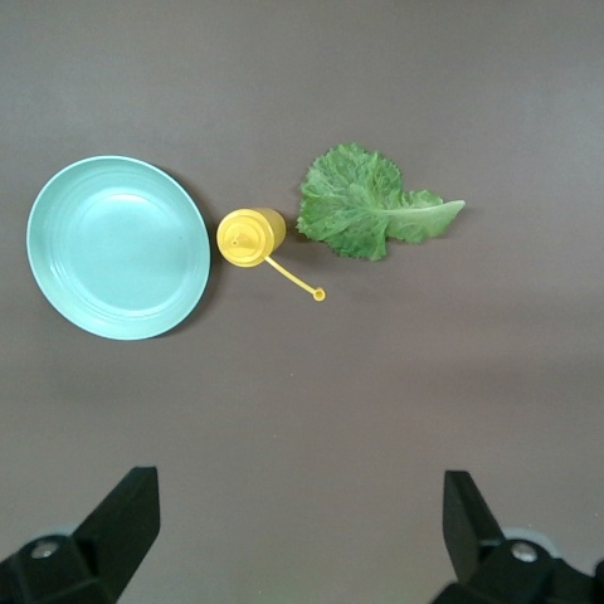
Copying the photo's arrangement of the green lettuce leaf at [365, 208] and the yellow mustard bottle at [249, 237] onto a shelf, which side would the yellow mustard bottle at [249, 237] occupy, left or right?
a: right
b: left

b

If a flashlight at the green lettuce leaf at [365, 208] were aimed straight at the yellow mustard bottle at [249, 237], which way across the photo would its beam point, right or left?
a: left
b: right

a

